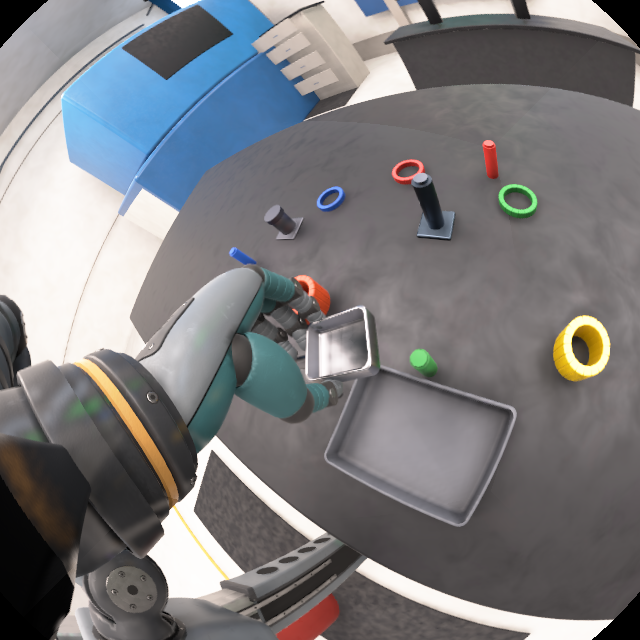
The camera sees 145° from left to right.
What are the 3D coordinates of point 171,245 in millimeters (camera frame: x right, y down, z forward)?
(-711, -357, 1033)

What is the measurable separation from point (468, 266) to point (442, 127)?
351mm

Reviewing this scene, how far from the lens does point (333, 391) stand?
15.9 cm

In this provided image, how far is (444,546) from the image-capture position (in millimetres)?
177

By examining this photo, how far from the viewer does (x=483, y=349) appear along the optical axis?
0.790ft

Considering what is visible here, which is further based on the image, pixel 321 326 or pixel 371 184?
pixel 371 184

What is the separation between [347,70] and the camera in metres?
2.245

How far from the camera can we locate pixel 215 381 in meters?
0.078

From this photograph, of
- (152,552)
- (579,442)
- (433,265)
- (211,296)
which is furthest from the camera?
(152,552)

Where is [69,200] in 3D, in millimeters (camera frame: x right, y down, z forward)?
(-4235, -2020, 2408)

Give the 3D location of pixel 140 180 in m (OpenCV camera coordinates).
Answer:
(-1.636, -1.272, 1.651)

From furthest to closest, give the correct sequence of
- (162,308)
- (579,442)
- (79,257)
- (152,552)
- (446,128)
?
(79,257) → (152,552) → (162,308) → (446,128) → (579,442)

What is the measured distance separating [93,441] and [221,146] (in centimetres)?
300.9

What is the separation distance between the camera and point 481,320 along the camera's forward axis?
0.252 meters

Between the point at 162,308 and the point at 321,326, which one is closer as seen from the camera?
the point at 321,326

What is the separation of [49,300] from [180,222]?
415.0 centimetres

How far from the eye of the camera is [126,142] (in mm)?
1461

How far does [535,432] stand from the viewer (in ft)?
0.579

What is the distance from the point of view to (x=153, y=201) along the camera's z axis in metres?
2.019

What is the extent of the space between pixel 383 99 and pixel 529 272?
66.5cm

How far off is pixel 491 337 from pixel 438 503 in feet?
0.634

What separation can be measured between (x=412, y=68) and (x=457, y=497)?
2690 mm
